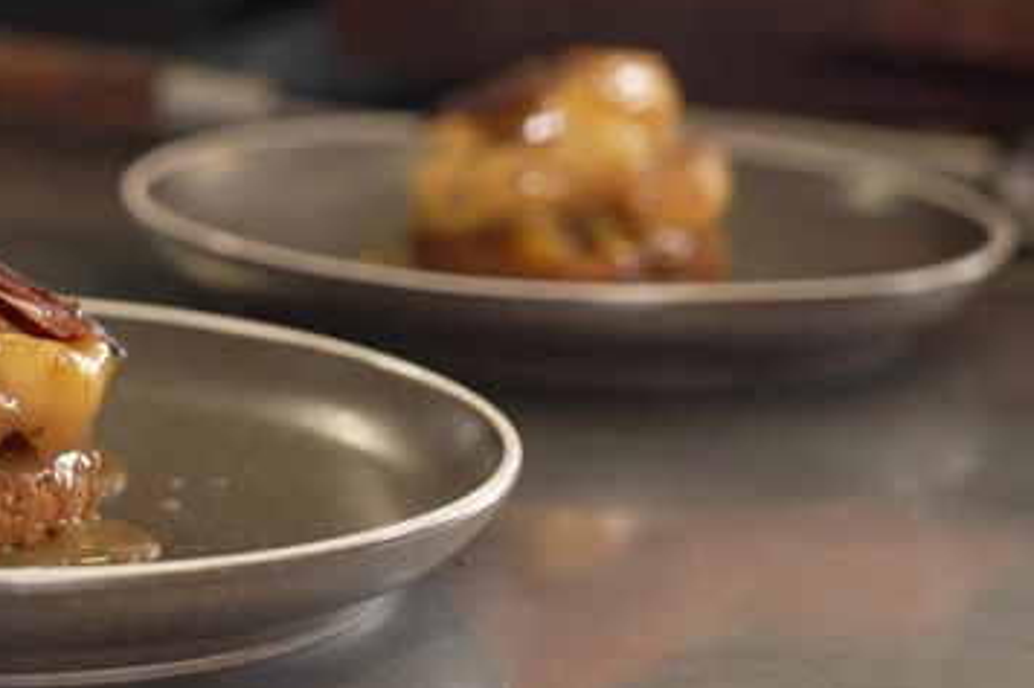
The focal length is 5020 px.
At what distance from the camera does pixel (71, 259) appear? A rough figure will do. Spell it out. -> One thousand three hundred millimetres
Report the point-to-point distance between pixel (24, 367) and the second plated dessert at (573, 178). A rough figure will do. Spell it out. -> Two hundred ninety-one millimetres
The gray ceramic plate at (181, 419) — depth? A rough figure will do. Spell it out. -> One thousand sixty-six millimetres
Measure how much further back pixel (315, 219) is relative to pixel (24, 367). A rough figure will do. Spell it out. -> Three hundred sixty-eight millimetres
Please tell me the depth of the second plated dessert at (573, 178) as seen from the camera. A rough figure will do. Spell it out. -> One thousand two hundred three millimetres
